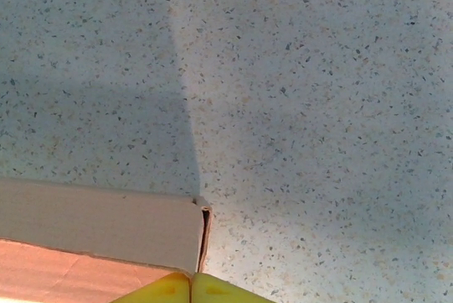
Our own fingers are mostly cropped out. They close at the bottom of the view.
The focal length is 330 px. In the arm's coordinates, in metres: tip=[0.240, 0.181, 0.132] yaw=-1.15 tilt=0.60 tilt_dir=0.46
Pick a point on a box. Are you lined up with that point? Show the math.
Box: at (69, 245)
Going straight down, the gripper lands at: (196, 248)
Gap right in the image ≈ -0.039 m
Gap up in the image ≈ 0.012 m
Image right, in the arm's axes = (cos(yaw), sin(yaw)) = (cos(-1.15), sin(-1.15)) = (0.408, -0.913)
Image up, in the arm's axes = (-sin(yaw), cos(yaw)) = (0.913, 0.408)
Move = gap right * image right + gap up * image up = -0.039 * (0.408, -0.913) + 0.012 * (0.913, 0.408) = (-0.005, 0.041) m
New position = tip + move = (0.240, 0.181) + (-0.005, 0.041) = (0.235, 0.222) m
Distance to move = sqrt((-0.005)^2 + 0.041^2) = 0.041 m
Lined up (within 0.02 m)? 0.041 >= 0.02, so no
